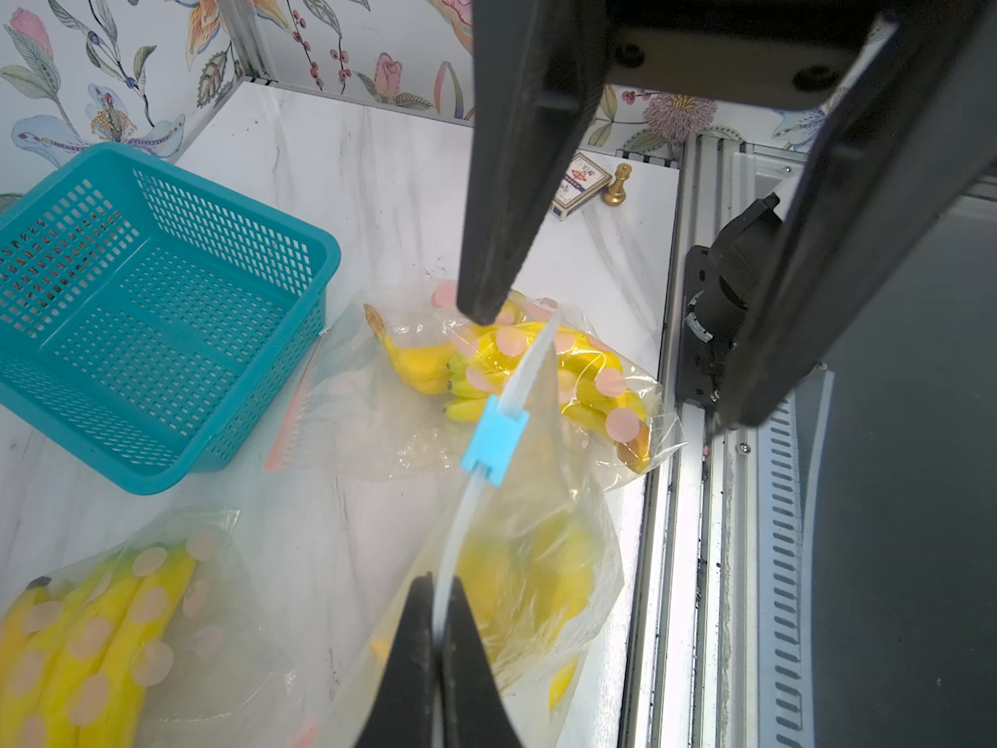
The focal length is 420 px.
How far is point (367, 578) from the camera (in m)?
0.372
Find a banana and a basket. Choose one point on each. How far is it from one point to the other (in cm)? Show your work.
Banana: pixel (162, 588), depth: about 31.6 cm
Basket: pixel (128, 310), depth: about 50.1 cm
Offset across the image: about 27.1 cm
Depth offset = 50.1 - 31.6 = 18.5 cm
Distance = sqrt(offset across the image^2 + depth offset^2) = sqrt(27.1^2 + 18.5^2) = 32.8 cm
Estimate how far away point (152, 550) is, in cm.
34.5
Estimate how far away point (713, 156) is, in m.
0.593
